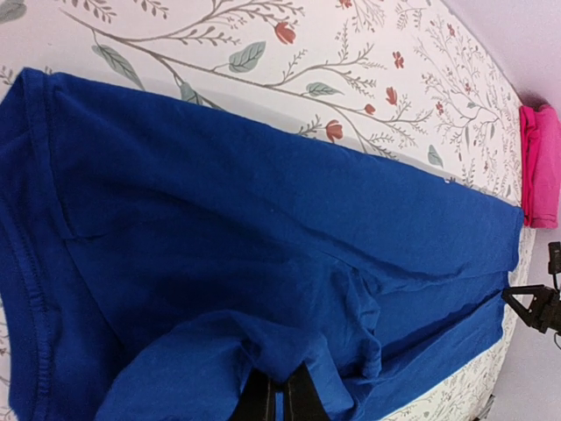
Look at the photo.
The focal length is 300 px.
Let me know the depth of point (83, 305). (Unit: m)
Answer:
0.121 m
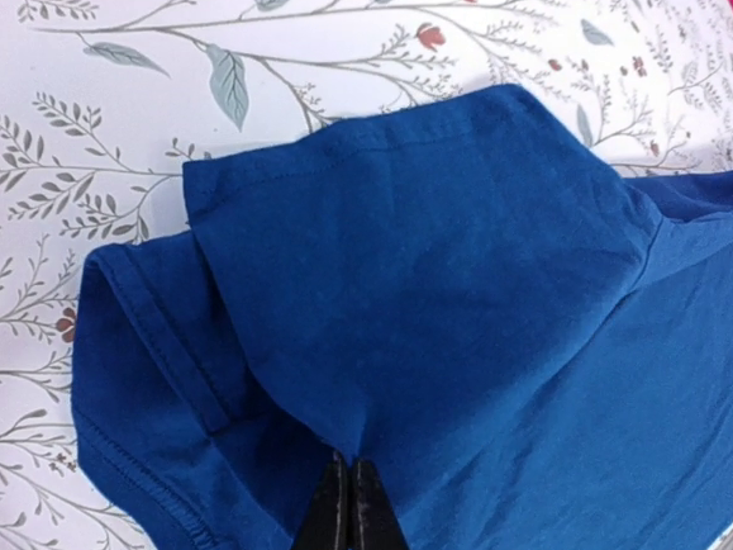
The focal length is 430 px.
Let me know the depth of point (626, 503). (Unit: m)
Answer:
0.229 m
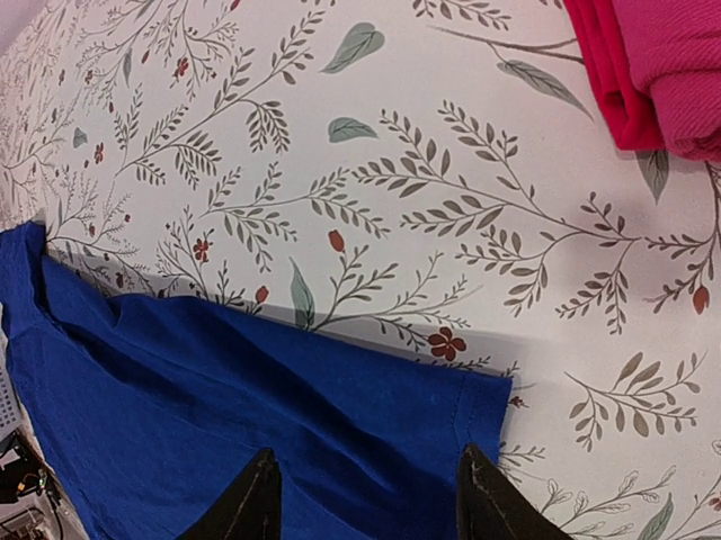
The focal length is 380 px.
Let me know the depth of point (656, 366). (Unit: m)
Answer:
0.117 m
